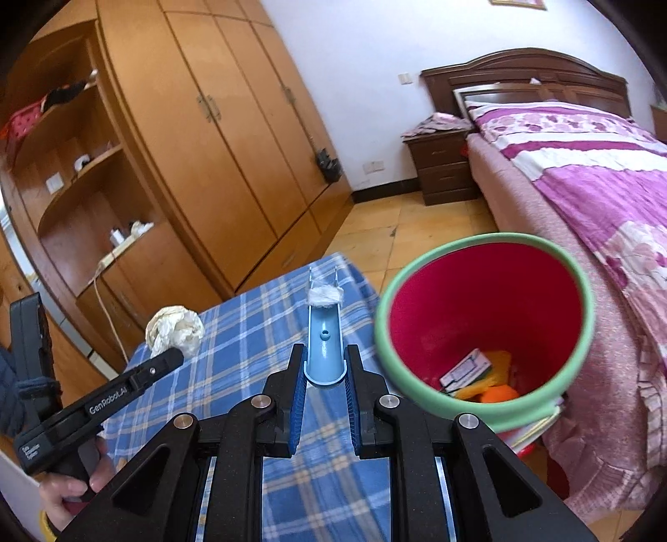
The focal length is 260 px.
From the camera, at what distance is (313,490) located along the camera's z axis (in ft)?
0.57

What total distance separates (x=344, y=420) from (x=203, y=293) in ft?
2.98

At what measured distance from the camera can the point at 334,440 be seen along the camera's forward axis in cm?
20.7

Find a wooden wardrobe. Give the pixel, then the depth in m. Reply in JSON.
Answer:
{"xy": [217, 125], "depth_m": 0.931}

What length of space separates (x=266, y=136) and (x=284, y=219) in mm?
502

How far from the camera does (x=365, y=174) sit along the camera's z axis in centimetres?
207.3

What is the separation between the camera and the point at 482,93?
1.18 meters

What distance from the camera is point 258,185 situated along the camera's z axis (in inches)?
46.10

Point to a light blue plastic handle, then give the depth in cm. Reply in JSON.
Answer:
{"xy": [324, 338], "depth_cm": 12.3}

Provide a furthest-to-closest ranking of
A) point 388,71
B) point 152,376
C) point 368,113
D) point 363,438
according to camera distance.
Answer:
point 368,113
point 388,71
point 152,376
point 363,438

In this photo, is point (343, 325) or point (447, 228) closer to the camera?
point (343, 325)

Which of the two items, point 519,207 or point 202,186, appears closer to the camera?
point 519,207

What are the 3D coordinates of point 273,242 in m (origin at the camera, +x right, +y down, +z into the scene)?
(-0.271, -0.217, 1.256)

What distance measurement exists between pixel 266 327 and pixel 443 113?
1985 millimetres

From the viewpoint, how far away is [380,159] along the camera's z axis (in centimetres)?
193.6

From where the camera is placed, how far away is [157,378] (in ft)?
0.53

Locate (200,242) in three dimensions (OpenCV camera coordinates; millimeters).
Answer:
(-484, -163, 892)

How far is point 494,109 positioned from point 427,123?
0.51 meters

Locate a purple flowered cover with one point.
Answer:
(605, 175)

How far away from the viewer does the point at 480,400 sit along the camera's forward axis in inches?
11.47

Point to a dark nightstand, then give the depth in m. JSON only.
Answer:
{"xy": [442, 167], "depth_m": 1.490}
